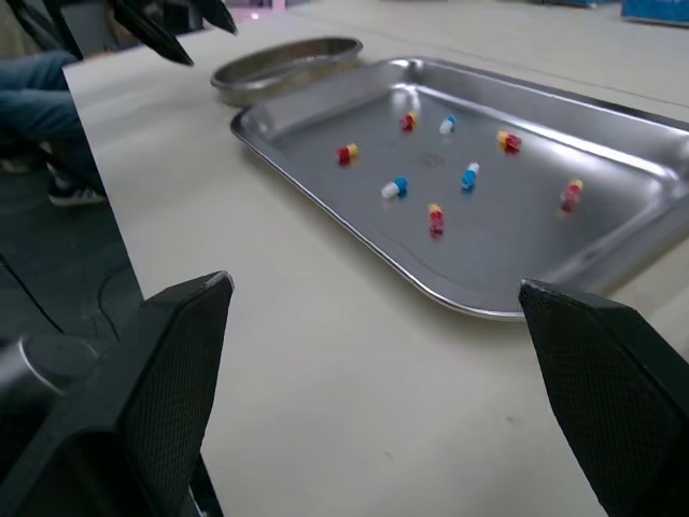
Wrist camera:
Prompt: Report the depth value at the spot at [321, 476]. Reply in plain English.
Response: 14.5 cm.

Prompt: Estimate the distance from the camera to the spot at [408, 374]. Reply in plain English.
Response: It's roughly 17.1 cm from the lens.

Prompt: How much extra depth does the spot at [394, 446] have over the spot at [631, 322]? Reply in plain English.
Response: Around 7.7 cm, I think.

